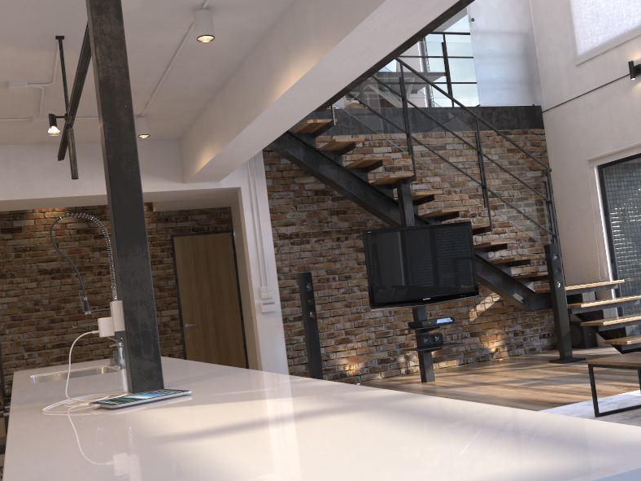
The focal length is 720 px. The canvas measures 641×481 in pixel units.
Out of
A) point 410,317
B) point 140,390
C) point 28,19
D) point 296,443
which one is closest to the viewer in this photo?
point 296,443

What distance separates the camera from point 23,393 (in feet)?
8.90

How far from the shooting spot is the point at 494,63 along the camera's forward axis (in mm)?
8720

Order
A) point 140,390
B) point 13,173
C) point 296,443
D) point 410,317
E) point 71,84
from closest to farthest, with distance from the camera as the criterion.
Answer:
point 296,443
point 140,390
point 71,84
point 13,173
point 410,317

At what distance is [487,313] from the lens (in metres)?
8.33

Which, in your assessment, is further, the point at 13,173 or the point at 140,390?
the point at 13,173

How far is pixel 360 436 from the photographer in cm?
114

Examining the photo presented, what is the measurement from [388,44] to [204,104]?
2585 millimetres

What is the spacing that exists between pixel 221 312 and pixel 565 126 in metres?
4.67

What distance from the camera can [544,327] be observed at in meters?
8.63

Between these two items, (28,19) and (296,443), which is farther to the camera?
(28,19)

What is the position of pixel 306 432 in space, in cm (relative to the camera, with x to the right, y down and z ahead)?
(-2, 33, 123)

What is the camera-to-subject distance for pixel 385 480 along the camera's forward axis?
2.80ft

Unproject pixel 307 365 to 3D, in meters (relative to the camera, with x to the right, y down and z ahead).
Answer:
(-0.14, 1.28, 7.40)

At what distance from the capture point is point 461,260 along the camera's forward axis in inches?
281

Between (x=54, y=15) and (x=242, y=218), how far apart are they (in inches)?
142

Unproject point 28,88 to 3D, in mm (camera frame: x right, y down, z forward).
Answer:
(-2078, -1084, 5113)

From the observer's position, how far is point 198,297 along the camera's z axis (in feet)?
28.9

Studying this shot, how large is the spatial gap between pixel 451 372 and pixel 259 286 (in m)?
2.22

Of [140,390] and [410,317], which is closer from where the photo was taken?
[140,390]

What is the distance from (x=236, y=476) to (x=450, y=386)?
19.2 feet

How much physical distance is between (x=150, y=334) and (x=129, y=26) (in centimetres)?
263

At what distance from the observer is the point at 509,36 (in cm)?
885
